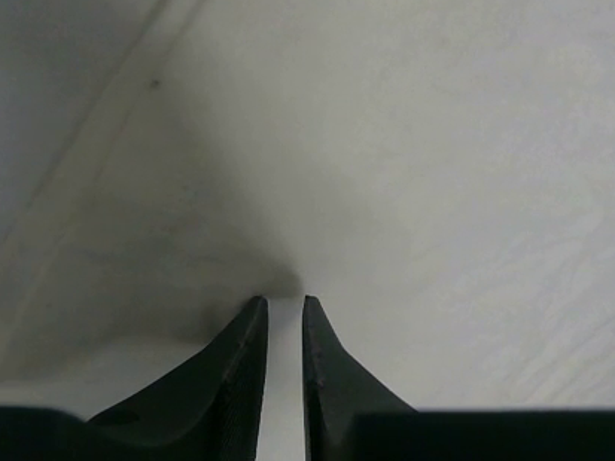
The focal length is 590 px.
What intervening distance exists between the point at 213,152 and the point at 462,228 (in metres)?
0.088

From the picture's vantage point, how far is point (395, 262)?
0.553ft

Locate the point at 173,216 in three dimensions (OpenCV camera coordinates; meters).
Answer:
(-0.028, -0.003, 0.124)

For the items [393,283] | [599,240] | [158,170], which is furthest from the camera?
[599,240]

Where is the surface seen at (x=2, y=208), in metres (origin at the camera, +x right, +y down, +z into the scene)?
(-0.055, -0.004, 0.104)

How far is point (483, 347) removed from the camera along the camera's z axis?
21.9 centimetres

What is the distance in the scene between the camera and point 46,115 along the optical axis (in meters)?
0.101

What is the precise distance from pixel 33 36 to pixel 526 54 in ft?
0.397

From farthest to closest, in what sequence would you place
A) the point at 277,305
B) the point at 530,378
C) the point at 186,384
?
the point at 530,378 → the point at 277,305 → the point at 186,384

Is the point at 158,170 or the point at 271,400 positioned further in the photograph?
the point at 271,400

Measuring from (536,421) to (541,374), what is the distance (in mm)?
247

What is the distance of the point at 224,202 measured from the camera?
0.128 m

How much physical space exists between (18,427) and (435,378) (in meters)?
0.194

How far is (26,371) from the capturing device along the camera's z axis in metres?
0.122

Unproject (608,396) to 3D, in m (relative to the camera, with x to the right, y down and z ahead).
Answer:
(0.165, 0.091, 0.318)

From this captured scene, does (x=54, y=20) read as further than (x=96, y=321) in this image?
No

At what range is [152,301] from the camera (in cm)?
13.1

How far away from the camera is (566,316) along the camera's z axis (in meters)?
0.244

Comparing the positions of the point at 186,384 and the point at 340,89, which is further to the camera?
the point at 340,89

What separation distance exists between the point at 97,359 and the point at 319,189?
0.064 m

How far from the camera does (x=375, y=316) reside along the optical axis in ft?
0.576

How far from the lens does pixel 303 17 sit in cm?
11.7

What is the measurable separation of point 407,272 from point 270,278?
0.156ft
